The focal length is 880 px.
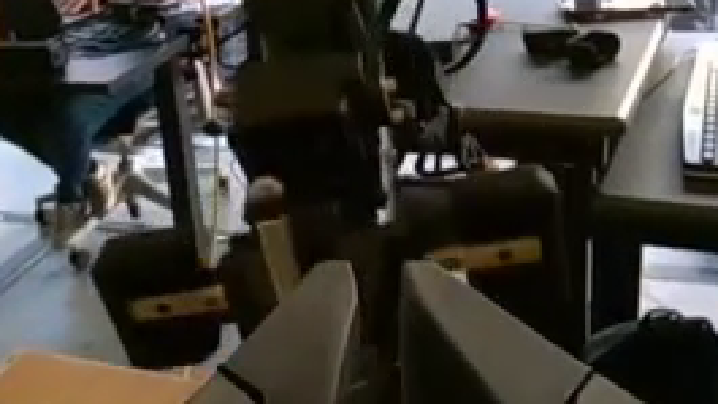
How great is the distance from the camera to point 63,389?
0.73 m

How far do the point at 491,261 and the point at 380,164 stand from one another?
0.06 meters

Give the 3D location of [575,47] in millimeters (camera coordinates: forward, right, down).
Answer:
(986, 238, -173)

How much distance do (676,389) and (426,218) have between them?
1.18 m

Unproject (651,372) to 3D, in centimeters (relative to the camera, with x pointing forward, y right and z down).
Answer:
(138.8, 44.1, 25.7)

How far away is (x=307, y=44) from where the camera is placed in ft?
1.26

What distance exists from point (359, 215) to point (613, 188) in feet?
1.93

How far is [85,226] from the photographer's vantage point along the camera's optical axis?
8.819 feet

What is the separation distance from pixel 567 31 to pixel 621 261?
22.56 inches

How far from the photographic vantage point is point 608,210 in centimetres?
87.5

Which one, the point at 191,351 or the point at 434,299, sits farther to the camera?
the point at 191,351

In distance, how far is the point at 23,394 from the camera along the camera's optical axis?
723 mm

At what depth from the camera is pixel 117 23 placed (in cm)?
214.5

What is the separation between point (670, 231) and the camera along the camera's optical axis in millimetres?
859

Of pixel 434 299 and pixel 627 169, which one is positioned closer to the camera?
pixel 434 299

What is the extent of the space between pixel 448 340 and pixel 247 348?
1.8 centimetres

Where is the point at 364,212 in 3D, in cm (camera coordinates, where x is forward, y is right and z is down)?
(35.1, 0.1, 0.4)

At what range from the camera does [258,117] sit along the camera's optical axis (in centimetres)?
33.1

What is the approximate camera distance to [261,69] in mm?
345

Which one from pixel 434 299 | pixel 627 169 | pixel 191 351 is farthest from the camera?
pixel 627 169

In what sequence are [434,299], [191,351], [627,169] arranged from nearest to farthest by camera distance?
[434,299]
[191,351]
[627,169]

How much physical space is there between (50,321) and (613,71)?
6.332 ft
